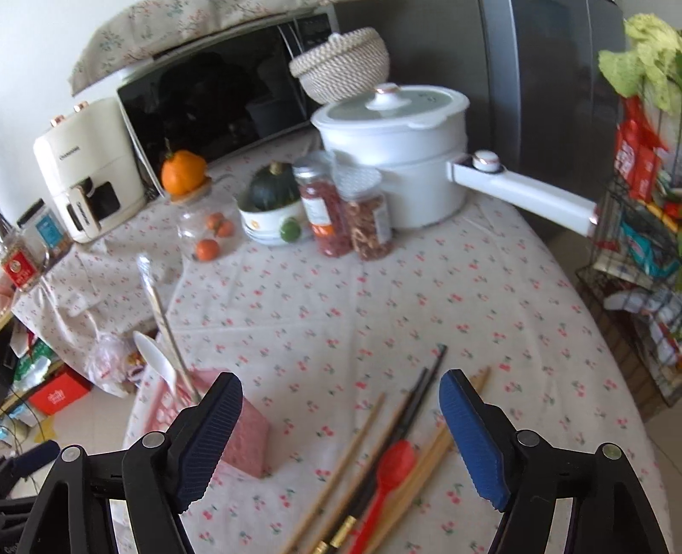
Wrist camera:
Seen from the camera, the point at column 264, row 68 lies at a depth of 20 inches.
The distance from the camera to the point at column 298, row 322 is 15 inches.
The camera is separated from the point at column 573, row 145 by 24 inches.
The z-distance from the camera to the point at column 274, row 500 is 9 inches.
From the lens, the point at column 294, row 470 is about 10 inches away.
From the viewpoint of this photo, the point at column 342, row 240 is 18 inches away.
